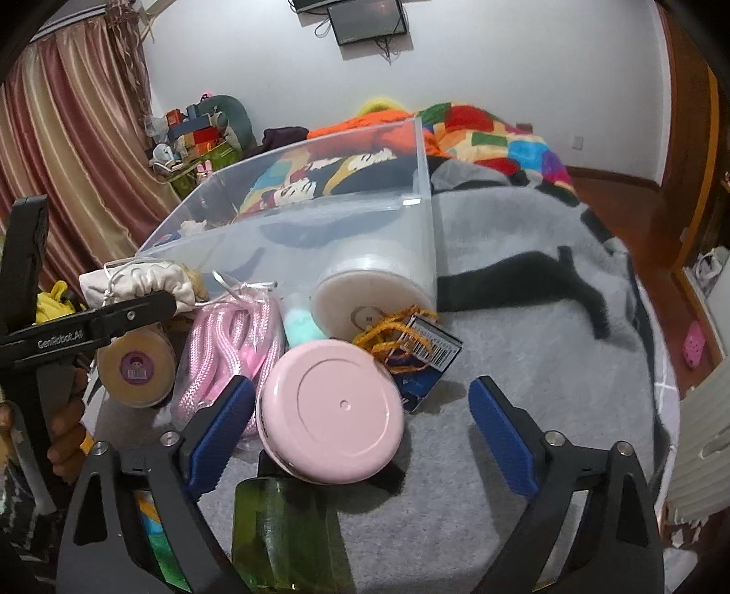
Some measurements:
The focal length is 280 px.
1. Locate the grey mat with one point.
(525, 357)
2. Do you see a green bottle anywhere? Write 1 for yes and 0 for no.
1
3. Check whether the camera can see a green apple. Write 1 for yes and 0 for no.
0
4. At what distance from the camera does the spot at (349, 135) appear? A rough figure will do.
Around 10 inches.
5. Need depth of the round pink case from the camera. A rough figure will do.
I'd say 4 inches.
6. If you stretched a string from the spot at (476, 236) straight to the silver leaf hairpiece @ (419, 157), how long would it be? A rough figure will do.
This photo doesn't show any silver leaf hairpiece.
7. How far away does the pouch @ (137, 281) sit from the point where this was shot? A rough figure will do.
Looks like 6 inches.
